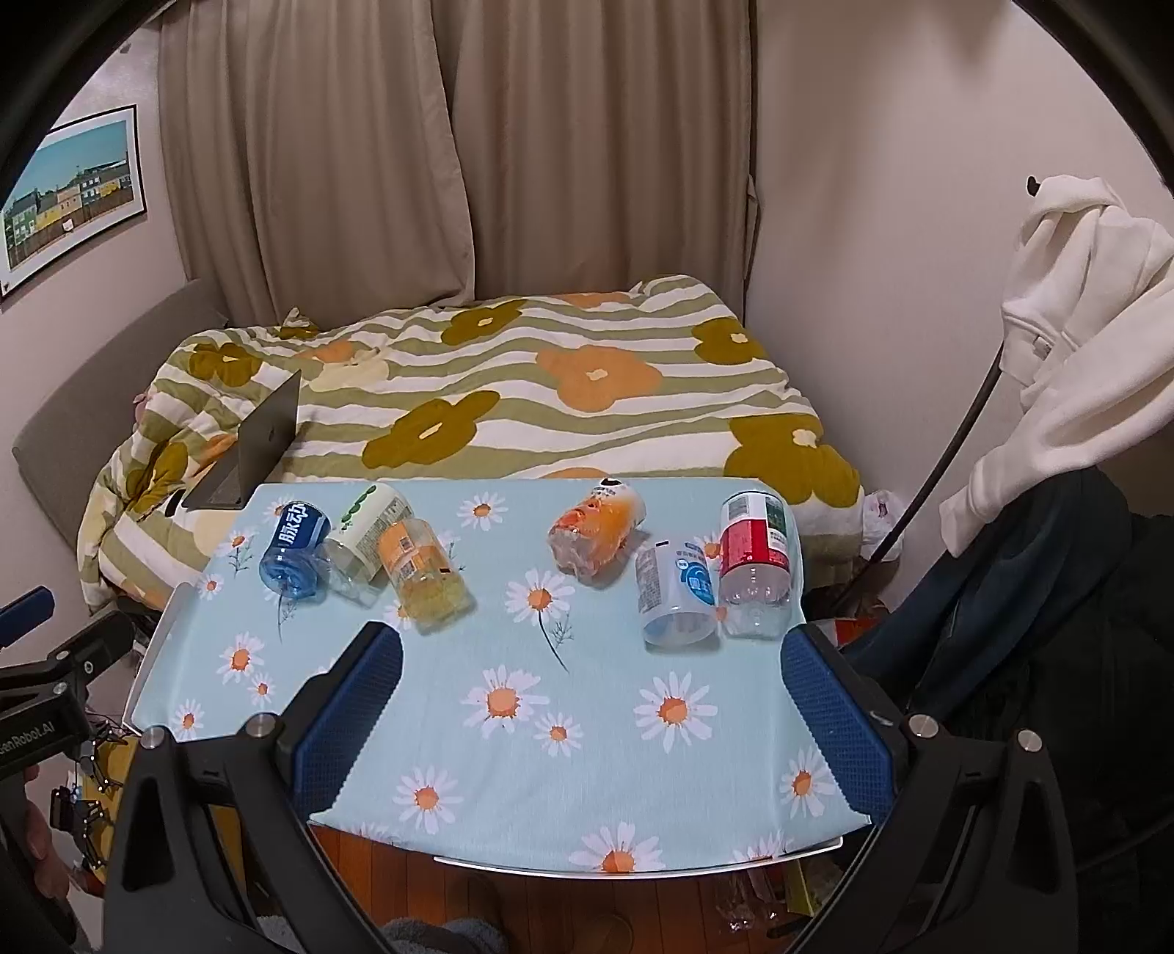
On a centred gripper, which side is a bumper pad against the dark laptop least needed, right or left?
Right

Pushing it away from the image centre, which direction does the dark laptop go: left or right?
Left

